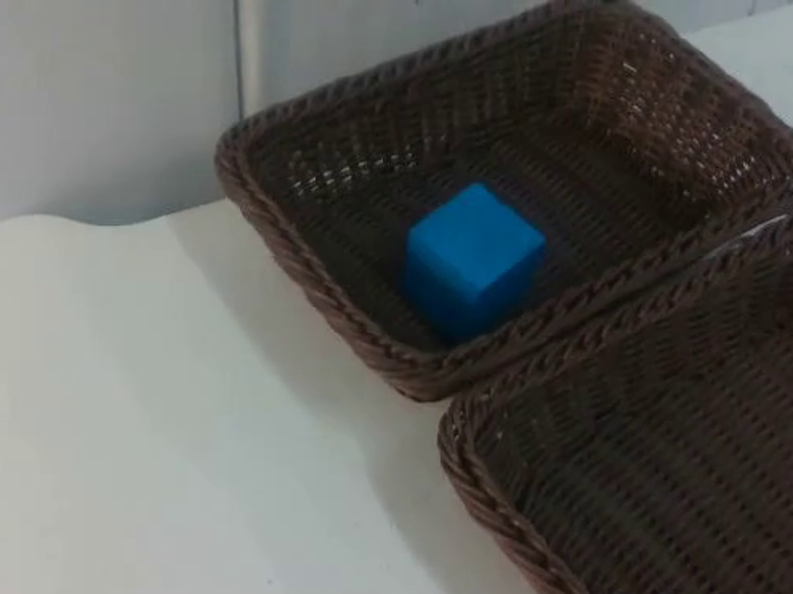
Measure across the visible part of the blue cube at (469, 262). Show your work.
Real span ≈ 7.0 cm
Edge pixels: (421, 314), (516, 214)
Span in the image = √((516 - 421)² + (314 - 214)²) = 138 px
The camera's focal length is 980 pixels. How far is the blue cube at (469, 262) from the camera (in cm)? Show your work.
Depth = focal length × real span / span in the image = 980 × 7.0 / 138 = 49.7 cm
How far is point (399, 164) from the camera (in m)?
0.579
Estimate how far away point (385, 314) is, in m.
0.521
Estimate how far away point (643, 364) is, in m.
0.488
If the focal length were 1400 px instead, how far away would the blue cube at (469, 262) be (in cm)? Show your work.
Depth = focal length × real span / span in the image = 1400 × 7.0 / 138 = 71.0 cm
